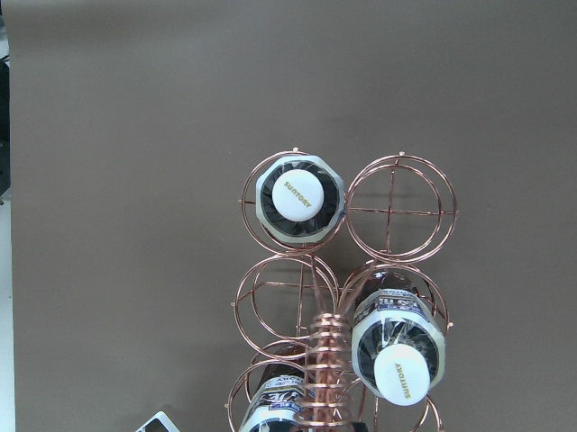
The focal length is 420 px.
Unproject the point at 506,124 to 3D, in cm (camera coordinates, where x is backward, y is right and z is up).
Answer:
(-43.5, 22.6, 9.8)

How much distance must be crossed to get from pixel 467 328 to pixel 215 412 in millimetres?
291

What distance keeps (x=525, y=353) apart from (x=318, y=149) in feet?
0.999

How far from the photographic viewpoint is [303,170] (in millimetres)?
273

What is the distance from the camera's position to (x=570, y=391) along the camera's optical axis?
0.432 m

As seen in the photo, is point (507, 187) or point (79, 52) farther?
point (79, 52)

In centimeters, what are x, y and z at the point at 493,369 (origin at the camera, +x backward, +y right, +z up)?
(-44.0, 21.5, -15.9)

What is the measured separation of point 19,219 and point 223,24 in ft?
1.071

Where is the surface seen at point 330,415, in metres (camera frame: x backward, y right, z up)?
(-0.278, 0.028, -0.131)

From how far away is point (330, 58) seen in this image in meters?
0.452

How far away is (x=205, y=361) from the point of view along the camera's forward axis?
0.472 meters

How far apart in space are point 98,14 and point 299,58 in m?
0.237

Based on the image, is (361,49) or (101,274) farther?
(101,274)

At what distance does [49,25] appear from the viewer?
0.483 metres

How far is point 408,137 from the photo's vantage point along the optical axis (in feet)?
1.461

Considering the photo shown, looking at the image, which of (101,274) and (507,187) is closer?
(507,187)

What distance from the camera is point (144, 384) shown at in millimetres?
479

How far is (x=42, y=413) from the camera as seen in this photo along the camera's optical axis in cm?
49.3

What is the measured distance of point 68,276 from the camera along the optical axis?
0.486 m

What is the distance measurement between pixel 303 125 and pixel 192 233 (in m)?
0.172

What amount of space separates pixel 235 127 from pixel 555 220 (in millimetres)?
351
